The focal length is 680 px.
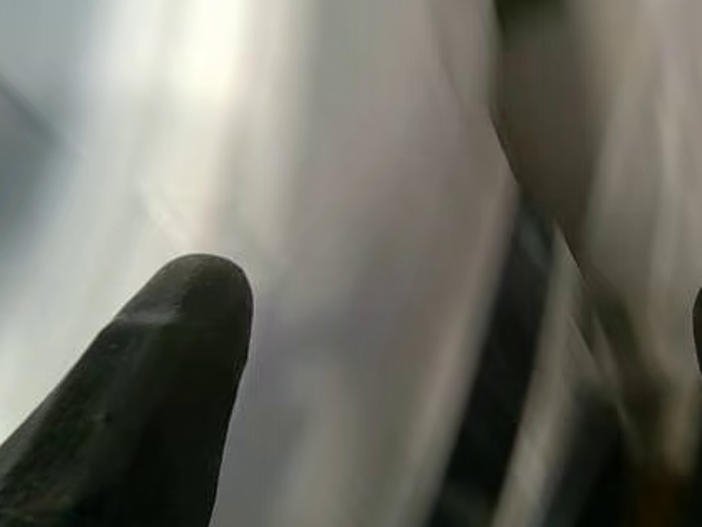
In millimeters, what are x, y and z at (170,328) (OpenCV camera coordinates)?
(-20, 7, 77)

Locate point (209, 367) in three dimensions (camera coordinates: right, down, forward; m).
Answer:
(-0.017, 0.012, 0.084)

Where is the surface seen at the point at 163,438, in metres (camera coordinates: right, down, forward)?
(-0.019, 0.017, 0.070)

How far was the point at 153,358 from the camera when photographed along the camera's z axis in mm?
72

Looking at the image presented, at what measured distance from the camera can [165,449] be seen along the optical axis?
2.78 inches

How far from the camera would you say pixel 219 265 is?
0.331ft

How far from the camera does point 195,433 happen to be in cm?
7.8

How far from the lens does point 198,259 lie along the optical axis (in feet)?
0.332

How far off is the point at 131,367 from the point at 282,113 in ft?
0.337

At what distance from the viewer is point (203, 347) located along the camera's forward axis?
0.268ft

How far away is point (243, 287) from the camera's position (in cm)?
10.2

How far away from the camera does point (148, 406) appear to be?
0.223 ft

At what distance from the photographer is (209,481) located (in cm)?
8.6
